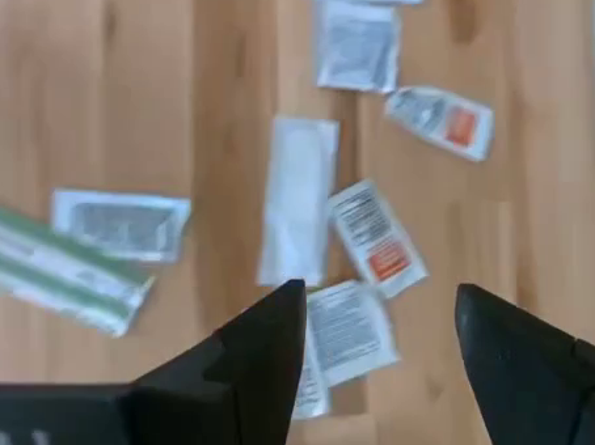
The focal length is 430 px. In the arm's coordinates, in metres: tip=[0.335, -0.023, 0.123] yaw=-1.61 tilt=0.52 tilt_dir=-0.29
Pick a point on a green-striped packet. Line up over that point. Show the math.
Green-striped packet: at (5, 250)
Going straight down, the gripper lands at: (340, 301)
Error right in the picture ≈ -0.161 m
Error up in the picture ≈ 0.025 m
Picture right, in the arm's axes = (cos(yaw), sin(yaw)) = (cos(-1.61), sin(-1.61)) = (-0.039, -0.999)
Picture up, in the arm's axes = (-sin(yaw), cos(yaw)) = (0.999, -0.039)
Move = error right * picture right + error up * picture up = -0.161 * (-0.039, -0.999) + 0.025 * (0.999, -0.039) = (0.031, 0.160) m
New position = tip + move = (0.335, -0.023) + (0.031, 0.160) = (0.366, 0.137) m
Length of the move = sqrt(0.031^2 + 0.160^2) = 0.163 m
Lined up already (within 0.02 m)? 0.163 >= 0.02, so no
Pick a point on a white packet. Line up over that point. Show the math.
White packet: at (448, 119)
Going straight down, the gripper lands at: (340, 301)
Error right in the picture ≈ 0.062 m
Error up in the picture ≈ 0.103 m
Picture right, in the arm's axes = (cos(yaw), sin(yaw)) = (cos(-1.61), sin(-1.61)) = (-0.039, -0.999)
Picture up, in the arm's axes = (-sin(yaw), cos(yaw)) = (0.999, -0.039)
Move = error right * picture right + error up * picture up = 0.062 * (-0.039, -0.999) + 0.103 * (0.999, -0.039) = (0.100, -0.066) m
New position = tip + move = (0.335, -0.023) + (0.100, -0.066) = (0.435, -0.089) m
Length of the move = sqrt(0.100^2 + (-0.066)^2) = 0.120 m
Lined up already (within 0.02 m)? 0.120 >= 0.02, so no
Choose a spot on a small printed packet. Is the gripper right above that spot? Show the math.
Small printed packet: at (358, 26)
Going straight down, the gripper lands at: (340, 301)
Error right in the picture ≈ 0.009 m
Error up in the picture ≈ 0.152 m
Picture right, in the arm's axes = (cos(yaw), sin(yaw)) = (cos(-1.61), sin(-1.61)) = (-0.039, -0.999)
Picture up, in the arm's axes = (-sin(yaw), cos(yaw)) = (0.999, -0.039)
Move = error right * picture right + error up * picture up = 0.009 * (-0.039, -0.999) + 0.152 * (0.999, -0.039) = (0.151, -0.015) m
New position = tip + move = (0.335, -0.023) + (0.151, -0.015) = (0.486, -0.038) m
Length of the move = sqrt(0.151^2 + (-0.015)^2) = 0.152 m
Lined up (within 0.02 m)? 0.152 >= 0.02, so no
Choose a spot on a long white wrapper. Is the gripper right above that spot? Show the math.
Long white wrapper: at (306, 138)
Going straight down, the gripper lands at: (340, 301)
Error right in the picture ≈ -0.019 m
Error up in the picture ≈ 0.087 m
Picture right, in the arm's axes = (cos(yaw), sin(yaw)) = (cos(-1.61), sin(-1.61)) = (-0.039, -0.999)
Picture up, in the arm's axes = (-sin(yaw), cos(yaw)) = (0.999, -0.039)
Move = error right * picture right + error up * picture up = -0.019 * (-0.039, -0.999) + 0.087 * (0.999, -0.039) = (0.088, 0.016) m
New position = tip + move = (0.335, -0.023) + (0.088, 0.016) = (0.423, -0.007) m
Length of the move = sqrt(0.088^2 + 0.016^2) = 0.089 m
Lined up (within 0.02 m)? 0.089 >= 0.02, so no
